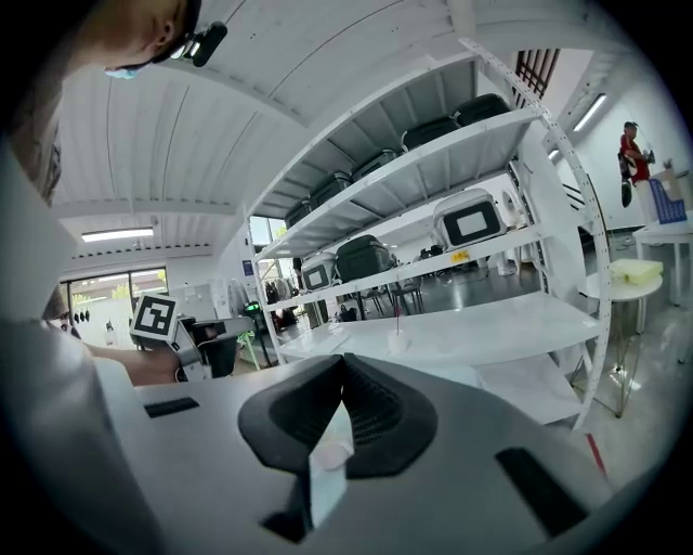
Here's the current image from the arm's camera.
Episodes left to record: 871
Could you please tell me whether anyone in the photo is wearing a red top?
Yes, someone is.
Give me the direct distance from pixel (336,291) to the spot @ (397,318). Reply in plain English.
distance from pixel (336,291) to the spot @ (397,318) is roughly 0.65 metres
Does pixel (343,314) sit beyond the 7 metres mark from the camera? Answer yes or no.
No
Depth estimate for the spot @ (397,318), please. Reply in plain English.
The spot @ (397,318) lies at roughly 1.22 metres from the camera.
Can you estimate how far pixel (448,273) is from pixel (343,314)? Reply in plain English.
distance from pixel (343,314) to pixel (448,273) is roughly 3.71 metres
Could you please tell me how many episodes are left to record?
871 episodes
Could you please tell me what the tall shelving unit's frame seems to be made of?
The frame seems to be made of white-painted metal.
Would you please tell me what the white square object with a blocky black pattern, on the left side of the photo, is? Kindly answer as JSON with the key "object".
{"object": "fiducial marker"}
